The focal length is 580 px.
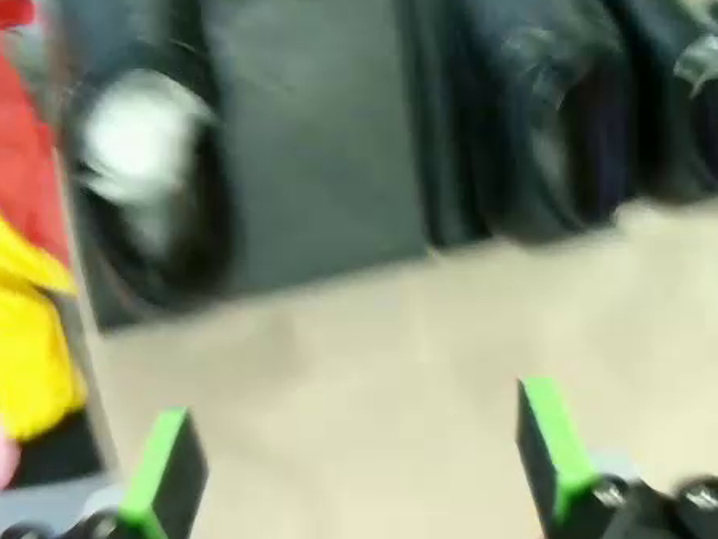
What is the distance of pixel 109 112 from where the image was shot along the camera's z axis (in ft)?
0.750

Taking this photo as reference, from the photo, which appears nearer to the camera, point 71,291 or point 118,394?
point 118,394

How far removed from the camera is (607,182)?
1.003ft

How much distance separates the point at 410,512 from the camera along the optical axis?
0.417m

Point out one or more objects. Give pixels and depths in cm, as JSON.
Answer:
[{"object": "single shoe", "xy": [142, 157], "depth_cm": 24.9}, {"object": "stand", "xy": [308, 91], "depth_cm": 32.7}]

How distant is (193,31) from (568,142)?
202 mm

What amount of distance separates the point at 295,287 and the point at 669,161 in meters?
0.254

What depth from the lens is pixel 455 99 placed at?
353 millimetres

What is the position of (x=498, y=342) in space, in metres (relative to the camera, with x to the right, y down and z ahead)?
(0.110, 0.057, 0.444)

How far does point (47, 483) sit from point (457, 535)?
2.216 feet

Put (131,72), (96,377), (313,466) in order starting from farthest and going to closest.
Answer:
(313,466) → (96,377) → (131,72)

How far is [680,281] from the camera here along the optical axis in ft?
1.629

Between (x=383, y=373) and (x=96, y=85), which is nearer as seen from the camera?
(x=96, y=85)

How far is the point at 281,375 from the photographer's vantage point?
401mm

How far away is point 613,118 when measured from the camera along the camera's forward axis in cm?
29.9

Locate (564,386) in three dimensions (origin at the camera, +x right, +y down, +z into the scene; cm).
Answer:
(17.1, 9.9, 45.7)

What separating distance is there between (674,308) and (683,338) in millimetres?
32

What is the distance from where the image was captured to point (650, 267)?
48.8 centimetres
